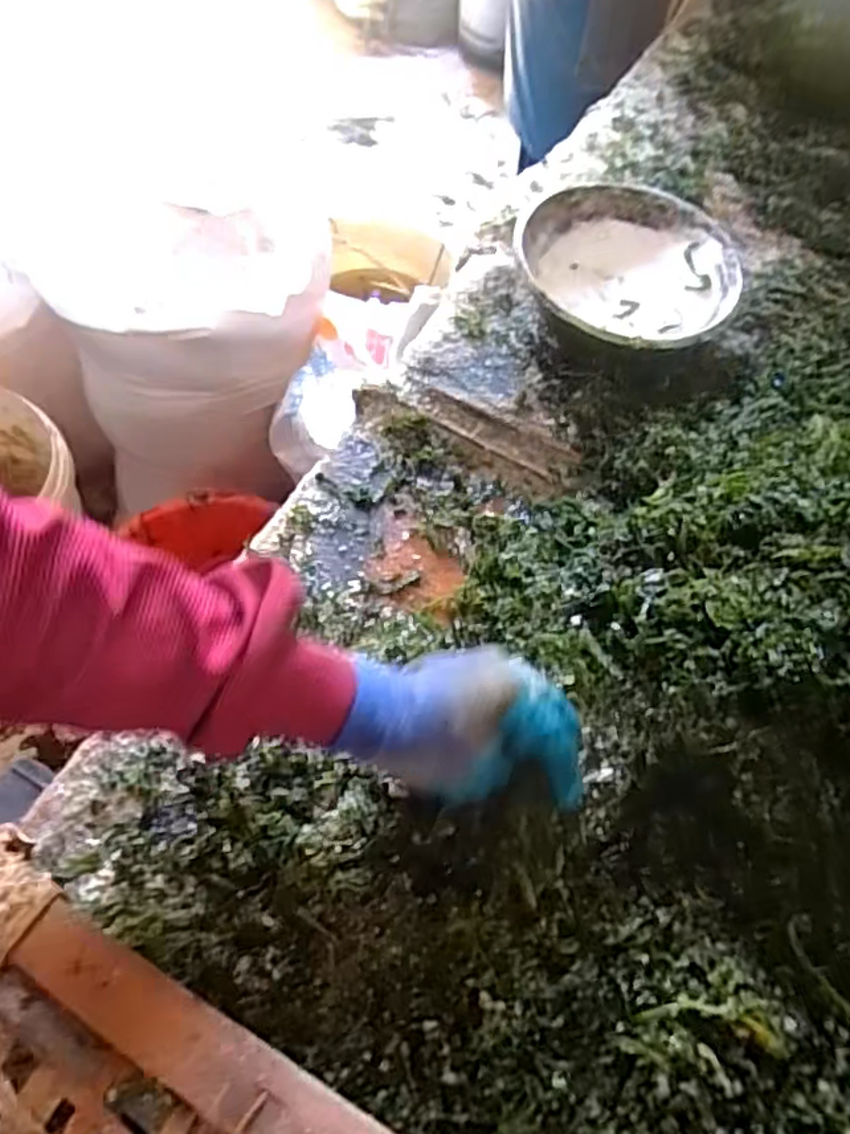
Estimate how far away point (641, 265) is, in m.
0.66
